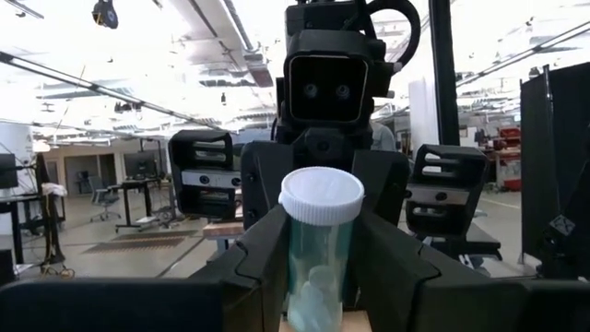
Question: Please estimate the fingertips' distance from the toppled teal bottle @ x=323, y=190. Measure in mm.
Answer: It measures 24 mm.

